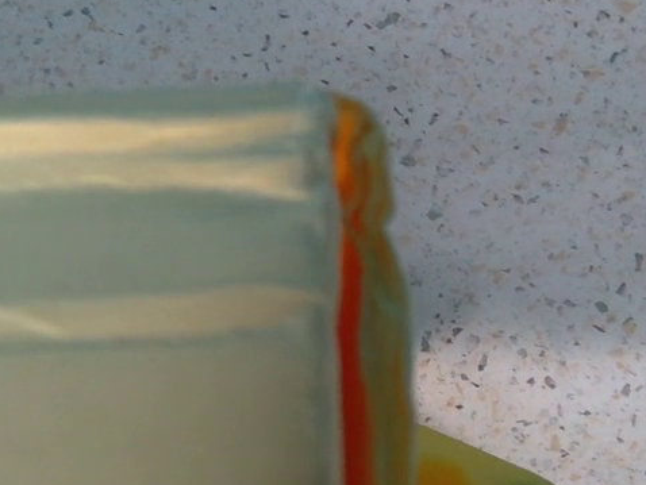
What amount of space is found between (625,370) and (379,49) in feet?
0.373

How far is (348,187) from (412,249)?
0.086 feet

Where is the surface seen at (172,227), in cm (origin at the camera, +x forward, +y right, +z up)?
(15.0, -4.3, 0.4)

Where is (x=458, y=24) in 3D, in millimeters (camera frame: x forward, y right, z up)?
(156, 40, 65)

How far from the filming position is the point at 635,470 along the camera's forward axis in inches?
5.36

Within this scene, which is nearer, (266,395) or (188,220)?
(266,395)

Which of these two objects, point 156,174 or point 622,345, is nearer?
point 622,345

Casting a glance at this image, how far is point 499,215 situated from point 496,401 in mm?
51

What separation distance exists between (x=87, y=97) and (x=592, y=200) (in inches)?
6.31

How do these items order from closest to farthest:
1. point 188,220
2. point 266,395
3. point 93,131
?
1. point 266,395
2. point 188,220
3. point 93,131

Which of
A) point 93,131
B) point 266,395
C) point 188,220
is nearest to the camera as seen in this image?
point 266,395

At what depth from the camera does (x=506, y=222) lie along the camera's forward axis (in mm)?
148

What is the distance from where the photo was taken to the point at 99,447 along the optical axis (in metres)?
0.125

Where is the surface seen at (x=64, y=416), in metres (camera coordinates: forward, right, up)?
(0.127, -0.062, -0.042)

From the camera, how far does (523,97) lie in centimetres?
15.0

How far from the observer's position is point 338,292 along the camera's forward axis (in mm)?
146

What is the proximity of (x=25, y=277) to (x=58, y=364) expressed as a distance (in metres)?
0.029

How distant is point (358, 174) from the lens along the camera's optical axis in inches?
6.12

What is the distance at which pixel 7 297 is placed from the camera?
0.463 feet

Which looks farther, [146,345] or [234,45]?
[234,45]

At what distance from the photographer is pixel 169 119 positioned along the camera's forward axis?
0.550 feet

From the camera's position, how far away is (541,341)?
0.143m

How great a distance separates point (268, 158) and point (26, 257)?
0.074m
